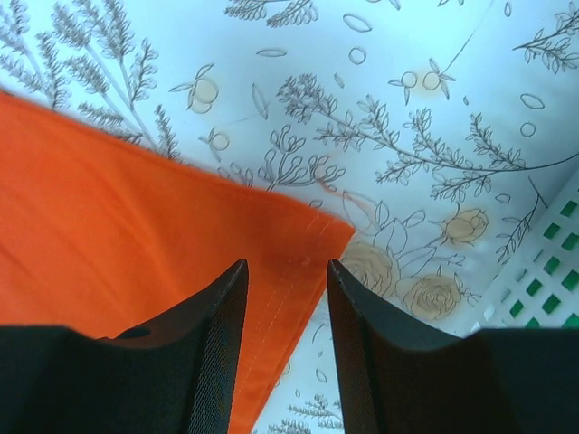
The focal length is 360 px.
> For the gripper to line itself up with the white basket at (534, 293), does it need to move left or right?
Right
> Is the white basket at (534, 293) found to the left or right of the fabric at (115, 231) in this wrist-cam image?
Right
